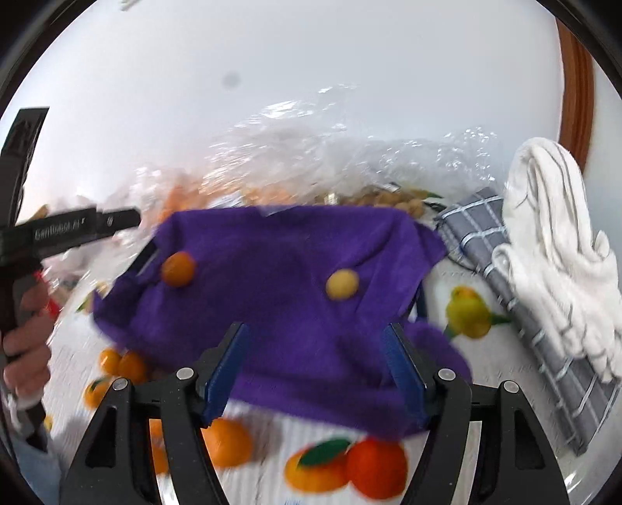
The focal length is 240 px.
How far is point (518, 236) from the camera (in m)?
0.189
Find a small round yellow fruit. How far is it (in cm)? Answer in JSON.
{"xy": [342, 284], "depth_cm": 20.3}
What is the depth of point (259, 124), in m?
0.292
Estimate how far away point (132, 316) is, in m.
0.218
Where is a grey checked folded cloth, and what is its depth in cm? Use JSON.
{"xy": [476, 227], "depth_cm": 22.2}
